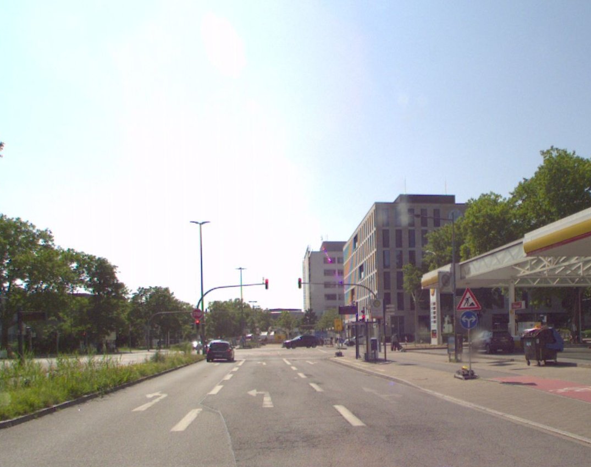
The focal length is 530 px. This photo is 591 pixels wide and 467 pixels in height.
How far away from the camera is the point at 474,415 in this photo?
9771 millimetres

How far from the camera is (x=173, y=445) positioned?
24.7 ft

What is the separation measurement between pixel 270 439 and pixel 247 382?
39.2ft

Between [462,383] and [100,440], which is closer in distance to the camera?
[100,440]

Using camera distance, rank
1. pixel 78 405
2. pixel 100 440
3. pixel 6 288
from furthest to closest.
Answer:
pixel 6 288 → pixel 78 405 → pixel 100 440

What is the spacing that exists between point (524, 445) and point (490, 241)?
156 ft

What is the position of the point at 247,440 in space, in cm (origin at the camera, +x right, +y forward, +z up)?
(-74, 790, -311)

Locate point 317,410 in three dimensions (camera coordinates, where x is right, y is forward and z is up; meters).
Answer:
(0.47, 10.96, -3.71)

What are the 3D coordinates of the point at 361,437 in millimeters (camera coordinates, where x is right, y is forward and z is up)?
(1022, 7810, -3100)

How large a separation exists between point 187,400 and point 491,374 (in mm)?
10188

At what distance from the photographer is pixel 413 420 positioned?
9328 mm

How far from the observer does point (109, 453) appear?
7.13 meters

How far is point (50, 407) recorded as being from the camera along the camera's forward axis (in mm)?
11637

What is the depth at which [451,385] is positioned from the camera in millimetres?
15579

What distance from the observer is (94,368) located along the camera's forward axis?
55.3 feet

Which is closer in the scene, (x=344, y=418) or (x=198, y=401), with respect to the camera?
(x=344, y=418)

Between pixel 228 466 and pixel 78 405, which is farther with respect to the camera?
pixel 78 405

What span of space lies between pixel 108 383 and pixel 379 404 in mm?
8922

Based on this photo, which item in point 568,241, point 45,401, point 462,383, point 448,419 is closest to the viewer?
point 448,419

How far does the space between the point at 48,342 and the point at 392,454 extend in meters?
86.1

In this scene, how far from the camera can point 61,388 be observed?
13.3 metres

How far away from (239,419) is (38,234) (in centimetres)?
8098

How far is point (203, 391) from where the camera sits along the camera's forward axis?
16222 millimetres
